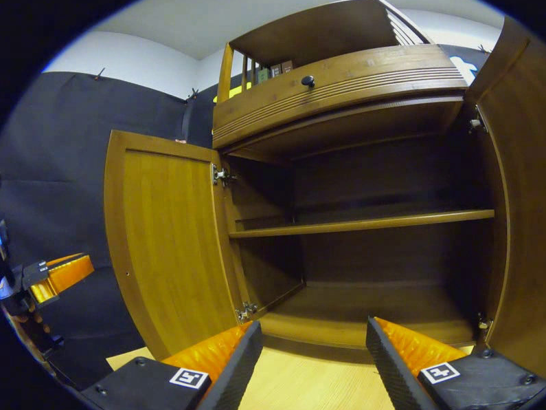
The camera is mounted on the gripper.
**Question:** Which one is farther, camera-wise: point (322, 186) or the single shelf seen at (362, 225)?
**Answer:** Point (322, 186)

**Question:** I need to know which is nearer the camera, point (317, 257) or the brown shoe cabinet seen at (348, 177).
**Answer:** The brown shoe cabinet seen at (348, 177)

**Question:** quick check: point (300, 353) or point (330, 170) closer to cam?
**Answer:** Point (300, 353)

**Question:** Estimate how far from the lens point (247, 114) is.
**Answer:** 463 millimeters

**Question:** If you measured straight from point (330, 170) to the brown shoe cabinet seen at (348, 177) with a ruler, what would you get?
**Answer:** 61 millimeters

